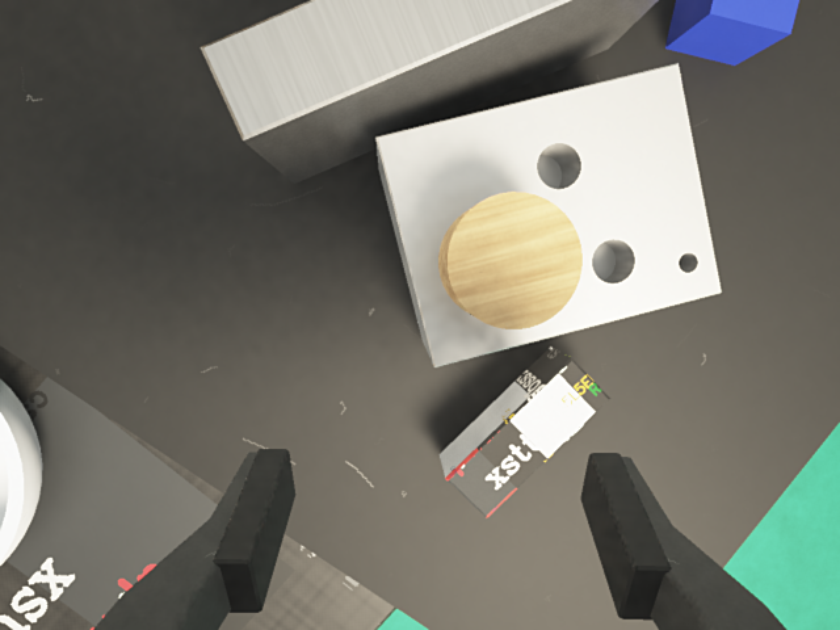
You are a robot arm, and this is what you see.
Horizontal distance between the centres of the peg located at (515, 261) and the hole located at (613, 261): 32 millimetres
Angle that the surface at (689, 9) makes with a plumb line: 0°
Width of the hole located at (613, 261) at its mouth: 12 millimetres
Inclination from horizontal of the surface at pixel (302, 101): 1°
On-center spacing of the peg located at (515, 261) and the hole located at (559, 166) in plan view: 30 millimetres
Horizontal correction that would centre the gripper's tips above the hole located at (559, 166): 81 millimetres
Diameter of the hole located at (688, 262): 6 millimetres
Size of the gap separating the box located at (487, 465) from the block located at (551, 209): 14 millimetres
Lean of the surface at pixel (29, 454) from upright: 7°
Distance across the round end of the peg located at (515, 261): 32 millimetres
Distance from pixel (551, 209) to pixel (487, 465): 93 millimetres
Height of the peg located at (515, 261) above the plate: 22 millimetres
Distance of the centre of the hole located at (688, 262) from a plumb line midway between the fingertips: 86 millimetres
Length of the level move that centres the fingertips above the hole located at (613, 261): 70 millimetres
